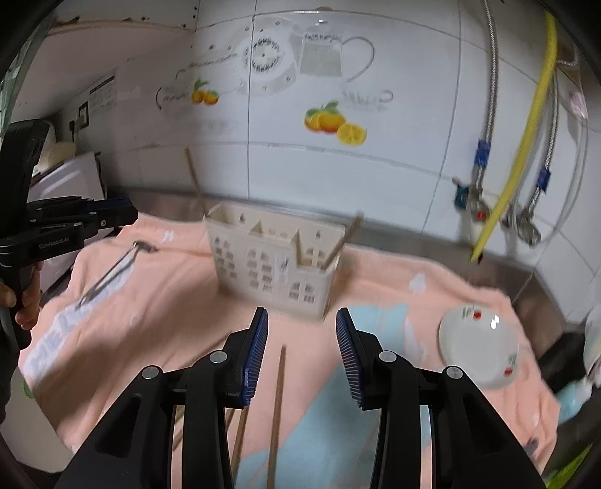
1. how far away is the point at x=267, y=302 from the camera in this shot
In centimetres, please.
That's 35.3 centimetres.
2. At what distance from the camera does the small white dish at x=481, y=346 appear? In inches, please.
11.5 inches, roughly.
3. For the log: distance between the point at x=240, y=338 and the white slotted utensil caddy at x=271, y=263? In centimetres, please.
Estimated: 21.1 centimetres.
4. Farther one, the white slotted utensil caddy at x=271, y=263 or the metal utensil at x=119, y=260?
The metal utensil is more distant.
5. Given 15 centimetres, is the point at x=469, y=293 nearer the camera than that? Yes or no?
No.
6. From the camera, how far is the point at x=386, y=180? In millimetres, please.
345 millimetres, roughly.
